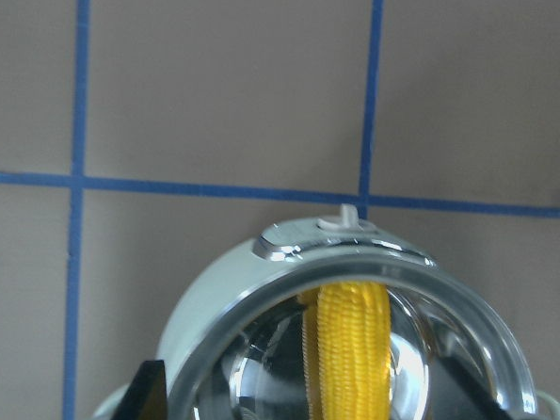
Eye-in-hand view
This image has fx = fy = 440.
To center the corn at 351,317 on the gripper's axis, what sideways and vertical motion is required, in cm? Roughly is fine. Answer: 5 to the right; 3 down
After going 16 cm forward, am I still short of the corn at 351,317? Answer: No.
